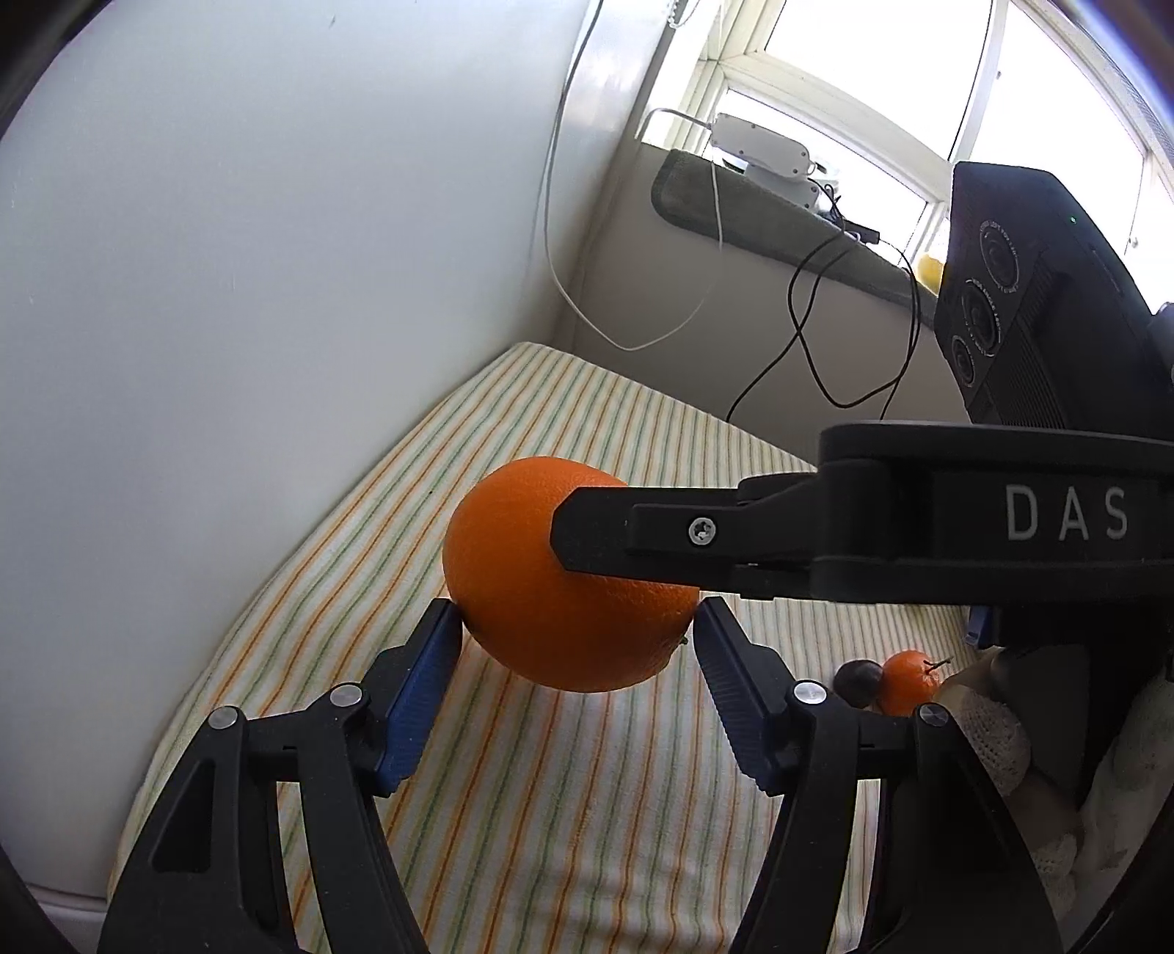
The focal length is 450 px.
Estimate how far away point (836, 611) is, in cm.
22.2
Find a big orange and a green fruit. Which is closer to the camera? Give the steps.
Big orange: at (564, 630), depth ≈ 10.3 cm
Green fruit: at (858, 680), depth ≈ 17.4 cm
Comparison: 10.3 < 17.4
Answer: big orange
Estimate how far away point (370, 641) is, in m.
0.14
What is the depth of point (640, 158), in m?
0.38
